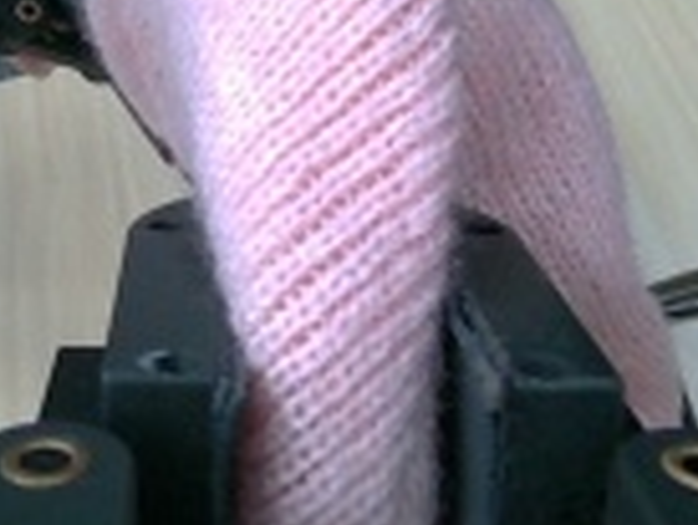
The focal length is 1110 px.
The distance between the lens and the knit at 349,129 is 85 millimetres.
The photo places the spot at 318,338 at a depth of 84 millimetres.
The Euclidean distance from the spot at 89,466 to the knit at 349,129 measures 32 millimetres.
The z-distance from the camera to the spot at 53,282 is 409 millimetres.
